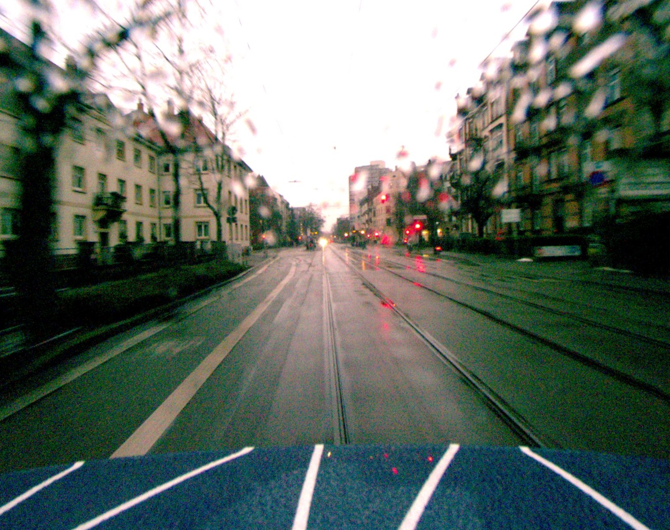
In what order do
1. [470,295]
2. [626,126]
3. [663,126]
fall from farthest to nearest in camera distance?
[626,126] > [663,126] > [470,295]

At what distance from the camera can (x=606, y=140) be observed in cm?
2447

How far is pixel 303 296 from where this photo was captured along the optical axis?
12068 mm

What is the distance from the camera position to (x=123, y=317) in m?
8.05

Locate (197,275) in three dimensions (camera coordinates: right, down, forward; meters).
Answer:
(-4.61, 0.33, 13.12)

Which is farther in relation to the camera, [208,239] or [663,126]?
[208,239]

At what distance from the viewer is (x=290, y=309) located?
384 inches

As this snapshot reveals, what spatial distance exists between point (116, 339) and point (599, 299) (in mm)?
11499

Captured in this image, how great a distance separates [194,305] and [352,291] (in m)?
4.79

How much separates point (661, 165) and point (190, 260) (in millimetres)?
24459

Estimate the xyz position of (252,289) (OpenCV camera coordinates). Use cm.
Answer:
(-298, 85, 1428)

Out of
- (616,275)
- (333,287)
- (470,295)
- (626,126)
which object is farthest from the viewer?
(626,126)

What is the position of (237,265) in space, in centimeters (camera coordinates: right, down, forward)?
(-506, 3, 2030)

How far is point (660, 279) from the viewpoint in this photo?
44.1 ft

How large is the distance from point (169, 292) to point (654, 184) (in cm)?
1804

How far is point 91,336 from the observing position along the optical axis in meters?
7.07

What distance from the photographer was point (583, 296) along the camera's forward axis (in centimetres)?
1151

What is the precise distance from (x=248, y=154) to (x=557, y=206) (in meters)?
23.4

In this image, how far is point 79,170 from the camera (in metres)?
23.6

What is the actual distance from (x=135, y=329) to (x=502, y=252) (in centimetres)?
2415

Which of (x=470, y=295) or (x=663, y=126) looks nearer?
(x=470, y=295)

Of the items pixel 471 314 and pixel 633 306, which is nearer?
pixel 471 314

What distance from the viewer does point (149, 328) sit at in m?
8.38
